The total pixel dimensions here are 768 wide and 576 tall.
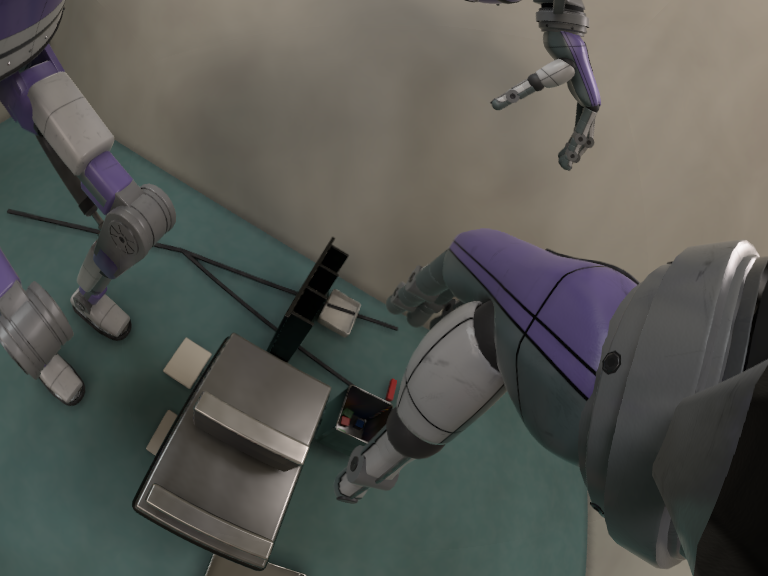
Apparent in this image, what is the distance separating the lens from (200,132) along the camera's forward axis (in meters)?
0.853

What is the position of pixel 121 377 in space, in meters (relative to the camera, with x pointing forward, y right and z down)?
(0.585, -0.598, 0.204)

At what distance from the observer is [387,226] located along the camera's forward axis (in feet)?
3.107

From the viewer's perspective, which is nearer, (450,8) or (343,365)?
(450,8)

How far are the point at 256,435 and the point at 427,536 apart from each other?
68.5cm

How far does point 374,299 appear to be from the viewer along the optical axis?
114.4 cm

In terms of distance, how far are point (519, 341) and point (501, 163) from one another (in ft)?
2.589

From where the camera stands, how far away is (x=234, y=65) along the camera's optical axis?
0.698 metres

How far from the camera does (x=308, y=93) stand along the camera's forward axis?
0.729 m

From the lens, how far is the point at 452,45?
58.8 centimetres

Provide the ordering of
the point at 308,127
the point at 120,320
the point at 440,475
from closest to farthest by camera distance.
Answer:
the point at 120,320, the point at 308,127, the point at 440,475

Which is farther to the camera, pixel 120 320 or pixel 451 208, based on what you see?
pixel 451 208

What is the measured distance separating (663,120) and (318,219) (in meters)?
0.994

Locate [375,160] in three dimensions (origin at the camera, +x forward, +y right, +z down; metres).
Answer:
(0.820, -0.022, -0.327)

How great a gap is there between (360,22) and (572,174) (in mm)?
617

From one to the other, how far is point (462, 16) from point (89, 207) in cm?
78.6

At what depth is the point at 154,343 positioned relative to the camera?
0.676 metres

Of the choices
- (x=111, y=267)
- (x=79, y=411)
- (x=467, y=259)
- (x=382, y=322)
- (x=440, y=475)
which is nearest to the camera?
(x=467, y=259)

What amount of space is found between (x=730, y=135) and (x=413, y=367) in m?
1.051

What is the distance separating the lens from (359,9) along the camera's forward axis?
56.7cm

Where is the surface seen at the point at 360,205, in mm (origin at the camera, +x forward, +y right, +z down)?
(921, -66, -231)

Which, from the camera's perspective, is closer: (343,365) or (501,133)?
(501,133)

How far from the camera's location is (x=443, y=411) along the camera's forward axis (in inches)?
3.61
